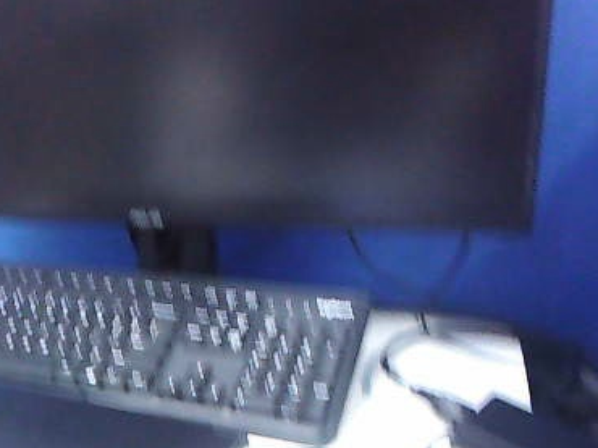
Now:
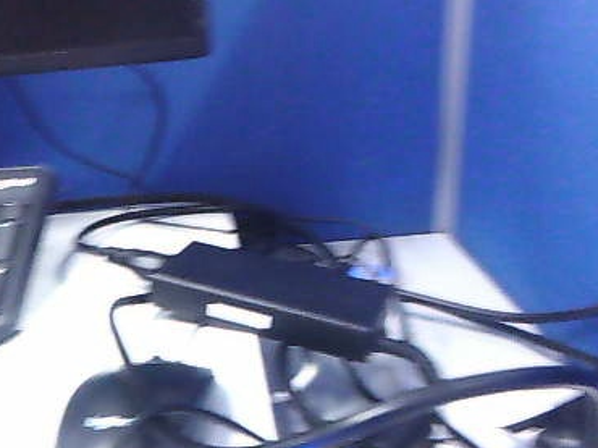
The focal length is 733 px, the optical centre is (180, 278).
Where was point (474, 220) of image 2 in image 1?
out of view
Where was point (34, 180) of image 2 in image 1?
[353, 312]
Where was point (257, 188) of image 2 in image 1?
[551, 314]
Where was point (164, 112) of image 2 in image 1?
[469, 239]
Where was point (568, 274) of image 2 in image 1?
out of view
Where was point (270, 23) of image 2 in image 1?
[588, 174]
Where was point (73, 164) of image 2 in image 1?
[377, 272]
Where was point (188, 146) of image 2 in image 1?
[487, 270]
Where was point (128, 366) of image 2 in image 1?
out of view
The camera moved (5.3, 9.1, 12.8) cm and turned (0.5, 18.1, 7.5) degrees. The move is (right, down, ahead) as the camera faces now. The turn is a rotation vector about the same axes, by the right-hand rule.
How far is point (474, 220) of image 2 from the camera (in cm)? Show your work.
Same point in image 1: out of view, so can't triangulate
Estimated depth: about 61.9 cm
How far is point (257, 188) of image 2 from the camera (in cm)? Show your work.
Same point in image 1: (551, 314)
Lens distortion: small
Without the rotation = (551, 314) rotated by (-0.5, -18.1, -7.5) degrees = (295, 287)
Shift in y = 287 - 188 = 99 px
Pixels from centre = 287 - 278 = 9 px
Depth = (focal length * move down - pixels from centre * move ahead) / shift = (733 * 9.1 - 9 * 12.8) / 99 = (6670.3 - 115.2) / 99 = 6555.1 / 99 = 66.2 cm
